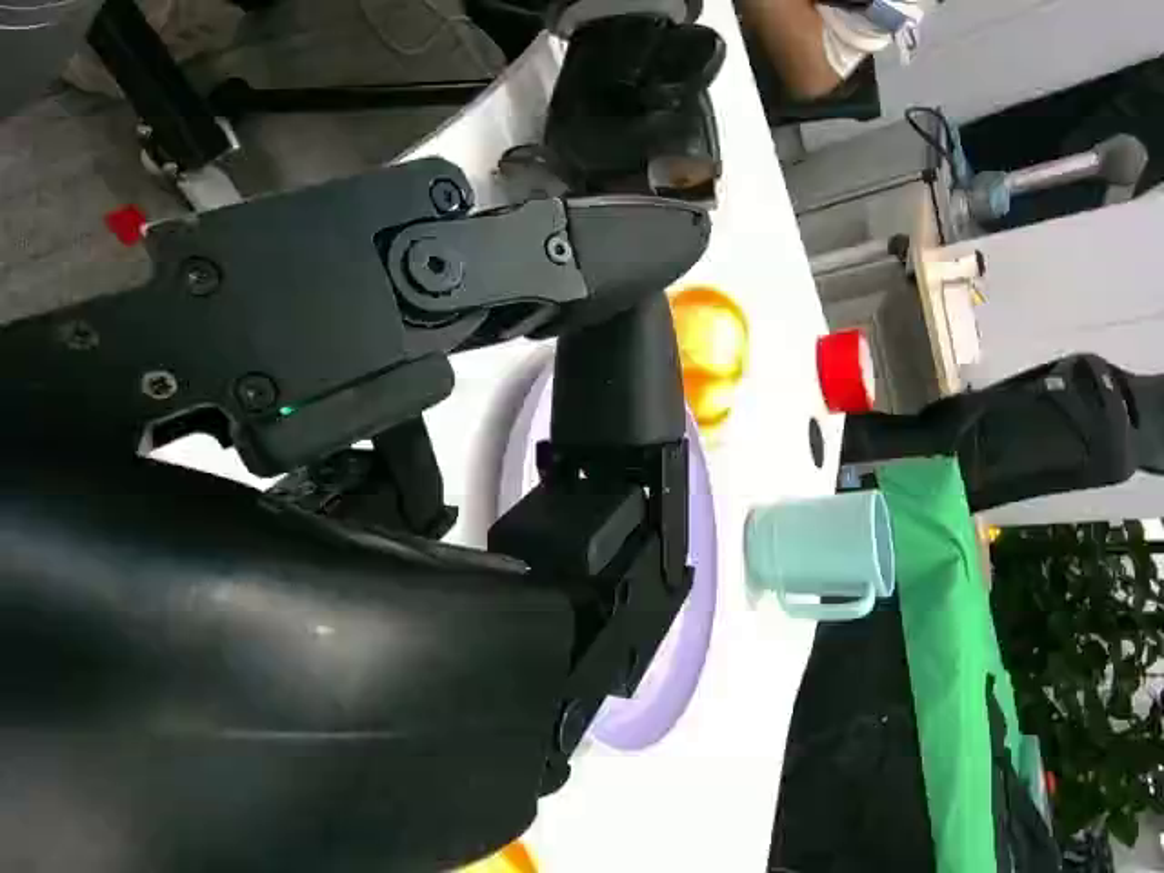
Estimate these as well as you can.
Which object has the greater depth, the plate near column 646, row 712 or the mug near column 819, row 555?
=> the mug
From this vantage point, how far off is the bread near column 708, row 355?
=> approx. 433 millimeters
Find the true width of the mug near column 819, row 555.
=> approx. 107 millimeters
